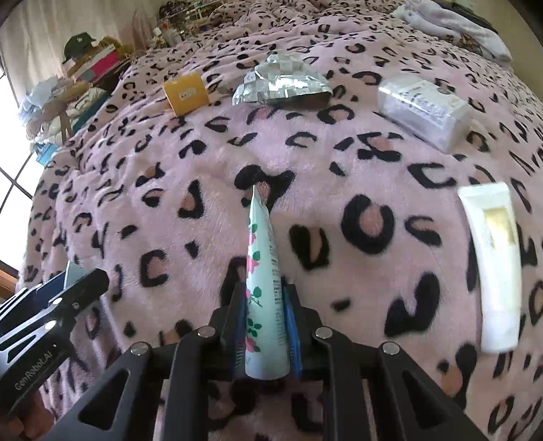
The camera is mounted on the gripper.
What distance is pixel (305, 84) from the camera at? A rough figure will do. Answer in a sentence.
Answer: It's about 0.18 m away.
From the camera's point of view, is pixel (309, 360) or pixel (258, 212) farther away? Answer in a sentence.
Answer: I'd go with pixel (258, 212).
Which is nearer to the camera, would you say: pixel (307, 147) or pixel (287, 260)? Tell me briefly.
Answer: Pixel (287, 260), it seems.
